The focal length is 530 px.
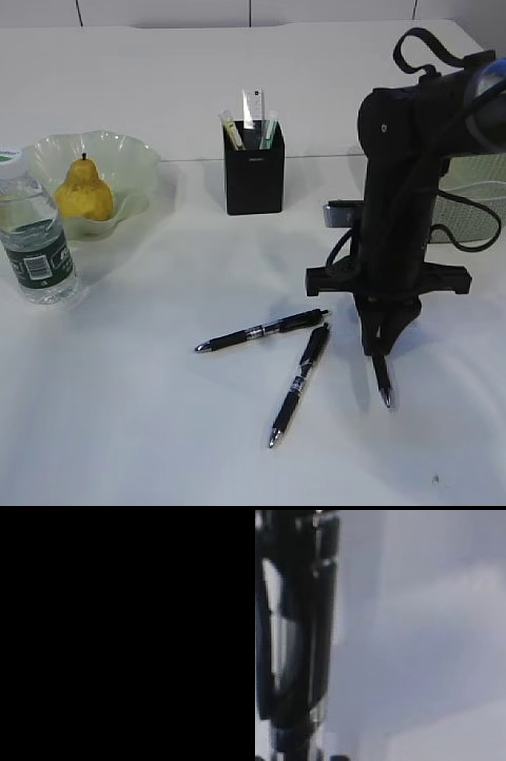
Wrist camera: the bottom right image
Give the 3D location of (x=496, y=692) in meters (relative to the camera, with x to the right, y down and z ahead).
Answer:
(0.029, 0.014, 0.140)

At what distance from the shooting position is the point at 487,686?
13.9 cm

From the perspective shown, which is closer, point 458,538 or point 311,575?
point 311,575

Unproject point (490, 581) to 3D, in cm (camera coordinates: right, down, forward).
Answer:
(2.4, -1.2, 12.6)

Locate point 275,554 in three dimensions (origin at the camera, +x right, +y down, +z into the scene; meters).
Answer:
(-0.017, -0.013, 0.086)

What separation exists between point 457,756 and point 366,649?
0.138 ft

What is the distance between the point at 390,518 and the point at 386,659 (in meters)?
0.035

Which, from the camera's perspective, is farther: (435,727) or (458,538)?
(435,727)

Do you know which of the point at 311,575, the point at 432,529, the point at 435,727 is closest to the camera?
the point at 311,575

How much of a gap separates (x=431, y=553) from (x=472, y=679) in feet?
0.117

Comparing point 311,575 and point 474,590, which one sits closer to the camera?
point 311,575

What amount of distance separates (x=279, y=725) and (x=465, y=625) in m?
0.052

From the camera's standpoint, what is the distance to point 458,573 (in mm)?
124

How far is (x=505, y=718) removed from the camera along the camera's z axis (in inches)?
5.68

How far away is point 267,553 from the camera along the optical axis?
0.086 metres

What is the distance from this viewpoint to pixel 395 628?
5.07 inches

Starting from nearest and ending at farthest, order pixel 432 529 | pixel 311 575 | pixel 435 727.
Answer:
pixel 311 575 → pixel 432 529 → pixel 435 727

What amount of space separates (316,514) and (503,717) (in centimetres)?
8.3

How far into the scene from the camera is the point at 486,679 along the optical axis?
13.8 centimetres

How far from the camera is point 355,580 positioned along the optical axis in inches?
4.79

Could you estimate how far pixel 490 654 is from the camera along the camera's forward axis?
13.5 cm

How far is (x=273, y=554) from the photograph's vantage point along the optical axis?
8.6 cm

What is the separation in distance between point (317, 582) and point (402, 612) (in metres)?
0.041
